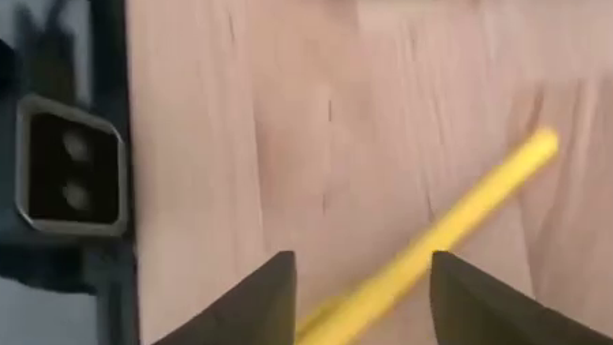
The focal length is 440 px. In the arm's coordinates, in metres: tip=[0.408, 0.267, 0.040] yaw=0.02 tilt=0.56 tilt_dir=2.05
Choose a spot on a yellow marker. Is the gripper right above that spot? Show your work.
Yellow marker: pixel (335, 326)
Spot straight below the gripper: (389, 266)
Offset right in the picture ≈ -0.018 m
Offset up in the picture ≈ -0.020 m
Picture right, in the arm's axes = (cos(yaw), sin(yaw)) = (cos(0.02), sin(0.02)) = (1.000, 0.020)
Picture up, in the arm's axes = (-sin(yaw), cos(yaw)) = (-0.020, 1.000)
Move = offset right · picture right + offset up · picture up = -0.018 · (1.000, 0.020) + (-0.020) · (-0.020, 1.000) = (-0.018, -0.020) m
New position = tip + move = (0.408, 0.267) + (-0.018, -0.020) = (0.390, 0.247) m
Length of the move = √((-0.018)² + (-0.020)²) = 0.027 m
Lined up (within 0.02 m)? 0.027 ≥ 0.02, so no
